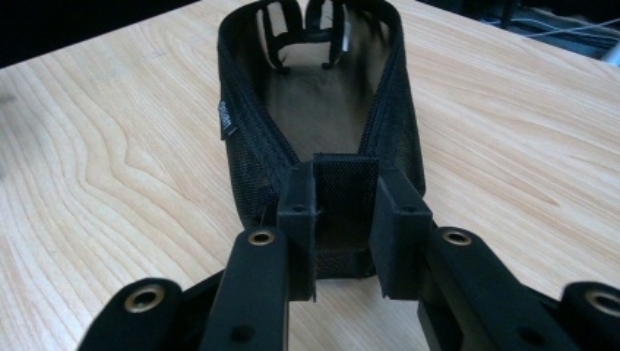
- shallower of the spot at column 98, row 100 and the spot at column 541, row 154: The spot at column 541, row 154.
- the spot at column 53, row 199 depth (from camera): 192 millimetres.
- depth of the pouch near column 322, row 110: 238 millimetres.
